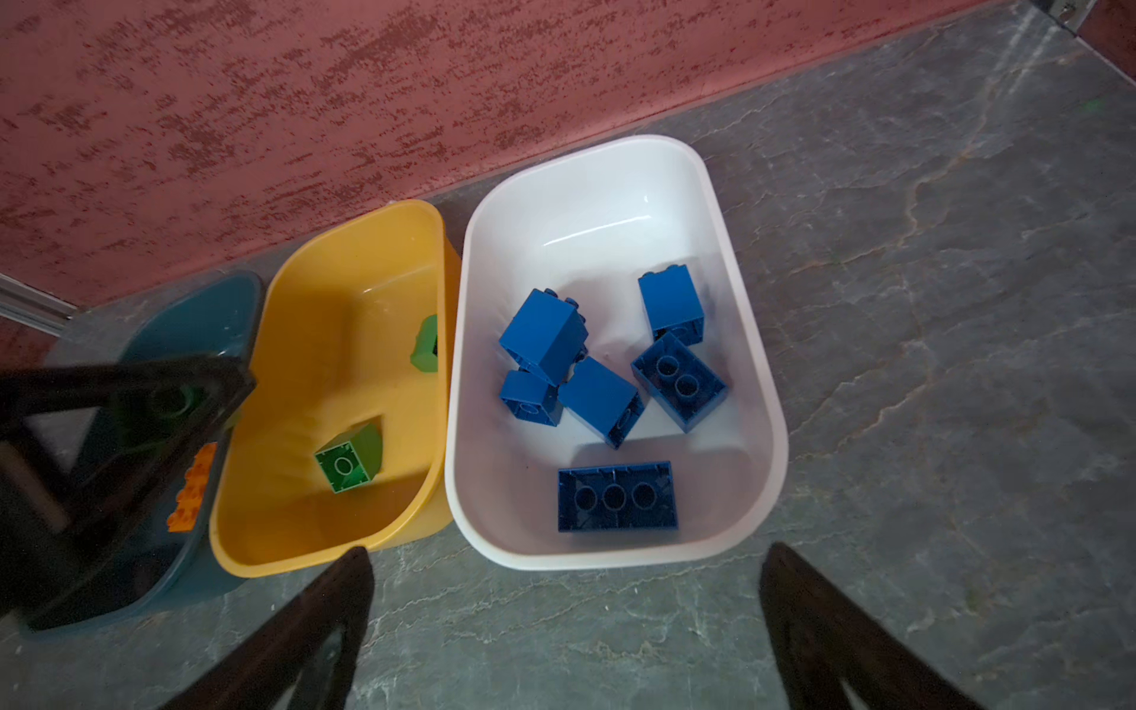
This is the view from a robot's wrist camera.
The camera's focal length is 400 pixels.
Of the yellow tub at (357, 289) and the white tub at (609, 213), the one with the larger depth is the yellow tub.
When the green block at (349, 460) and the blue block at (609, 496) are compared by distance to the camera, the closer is the blue block.
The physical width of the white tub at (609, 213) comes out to 16.4 centimeters.
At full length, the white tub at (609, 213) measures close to 24.7 centimeters.
